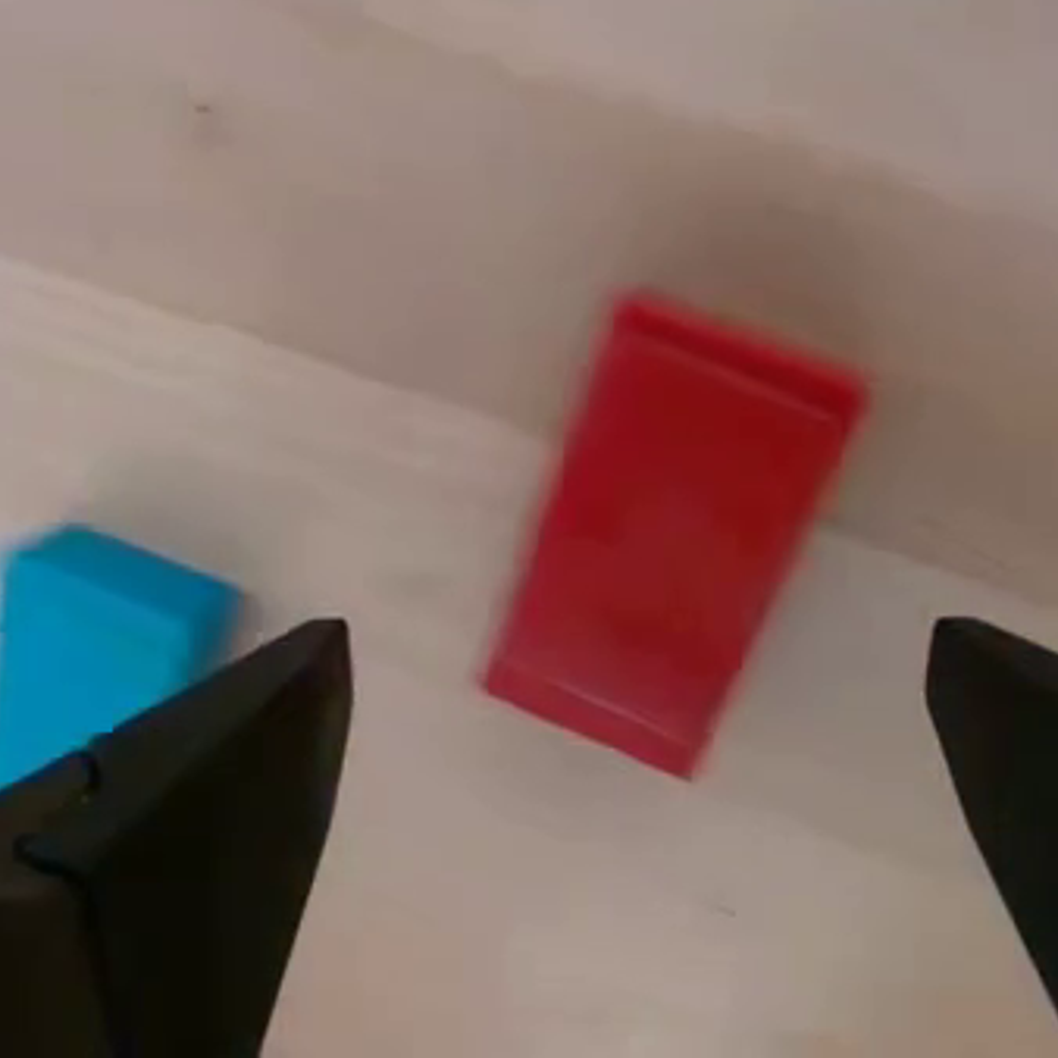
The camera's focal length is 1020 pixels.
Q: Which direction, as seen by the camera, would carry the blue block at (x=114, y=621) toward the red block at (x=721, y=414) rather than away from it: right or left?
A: Right
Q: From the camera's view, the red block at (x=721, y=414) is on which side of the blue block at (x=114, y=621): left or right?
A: Right
